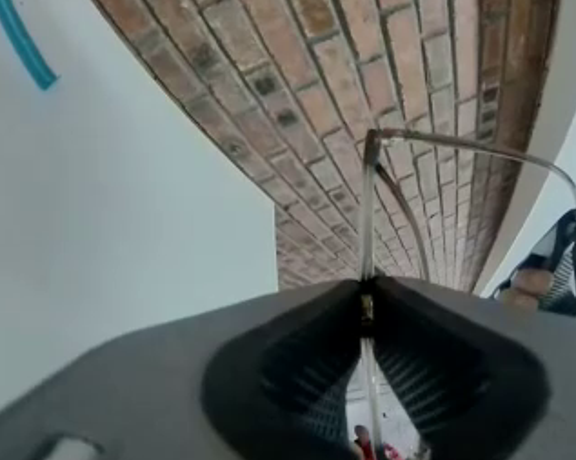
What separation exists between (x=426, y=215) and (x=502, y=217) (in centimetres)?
53.5

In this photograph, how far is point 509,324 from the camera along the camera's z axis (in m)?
0.06

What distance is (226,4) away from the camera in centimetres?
28.4

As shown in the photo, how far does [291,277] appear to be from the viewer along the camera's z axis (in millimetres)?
1177

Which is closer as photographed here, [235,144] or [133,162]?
[133,162]

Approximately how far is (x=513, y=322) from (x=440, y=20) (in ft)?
1.46

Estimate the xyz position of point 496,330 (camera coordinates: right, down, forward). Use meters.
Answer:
(0.052, 0.030, 0.060)

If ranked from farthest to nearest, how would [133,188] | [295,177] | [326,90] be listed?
[295,177]
[326,90]
[133,188]

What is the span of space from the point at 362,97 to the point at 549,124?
44.7 cm

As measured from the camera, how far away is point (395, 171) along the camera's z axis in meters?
0.63

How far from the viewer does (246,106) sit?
1.421ft

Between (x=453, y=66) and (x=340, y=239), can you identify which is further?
(x=340, y=239)

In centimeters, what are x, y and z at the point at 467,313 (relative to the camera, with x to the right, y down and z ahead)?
(5.0, 2.8, 7.1)

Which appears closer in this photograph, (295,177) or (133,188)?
(133,188)

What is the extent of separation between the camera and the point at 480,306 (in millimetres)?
73

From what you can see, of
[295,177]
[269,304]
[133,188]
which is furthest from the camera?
[295,177]

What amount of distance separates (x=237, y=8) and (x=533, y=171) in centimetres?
84.0

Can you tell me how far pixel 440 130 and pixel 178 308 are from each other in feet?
1.92

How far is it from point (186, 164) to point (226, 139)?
0.10 m

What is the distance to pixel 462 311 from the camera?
7.2 cm

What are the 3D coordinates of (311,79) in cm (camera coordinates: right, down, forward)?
(2.8, -23.6, 39.1)

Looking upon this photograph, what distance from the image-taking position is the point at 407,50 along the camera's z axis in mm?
340

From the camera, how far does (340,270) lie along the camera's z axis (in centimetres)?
117.1
